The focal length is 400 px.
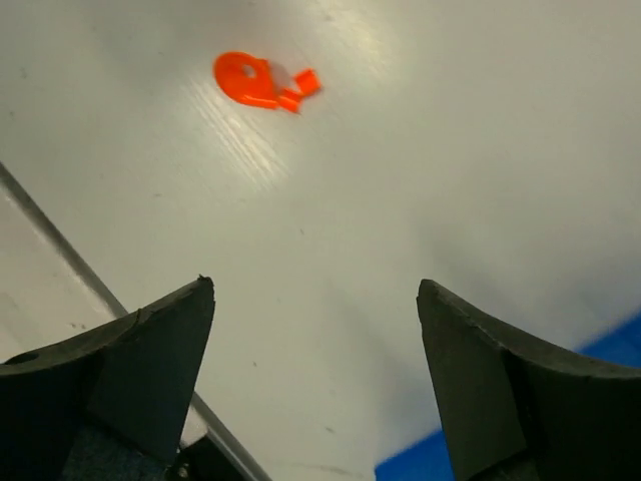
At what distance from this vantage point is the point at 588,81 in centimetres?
27.4

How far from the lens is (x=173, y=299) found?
0.120m

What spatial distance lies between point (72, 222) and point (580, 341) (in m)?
0.465

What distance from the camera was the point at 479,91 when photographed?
0.288 meters

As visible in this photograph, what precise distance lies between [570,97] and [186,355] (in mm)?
300

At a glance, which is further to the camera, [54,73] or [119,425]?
[54,73]

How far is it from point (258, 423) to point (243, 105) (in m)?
0.299

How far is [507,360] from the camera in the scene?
76 mm

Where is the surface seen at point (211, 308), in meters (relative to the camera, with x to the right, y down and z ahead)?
(-0.045, 0.027, 0.150)

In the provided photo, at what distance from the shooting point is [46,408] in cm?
6.4

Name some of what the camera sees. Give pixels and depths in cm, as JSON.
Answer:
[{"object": "metal rail", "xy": [60, 251], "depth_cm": 38.4}, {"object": "rounded orange lego", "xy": [258, 80], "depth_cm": 30.7}]

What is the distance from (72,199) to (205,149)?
14.9cm

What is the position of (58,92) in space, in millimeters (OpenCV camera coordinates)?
(-243, -131, 350)

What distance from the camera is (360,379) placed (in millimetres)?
357

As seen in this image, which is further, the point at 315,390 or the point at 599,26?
the point at 315,390

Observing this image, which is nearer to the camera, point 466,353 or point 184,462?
point 466,353

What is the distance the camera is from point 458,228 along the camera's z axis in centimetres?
31.2

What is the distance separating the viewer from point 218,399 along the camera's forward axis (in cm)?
39.0
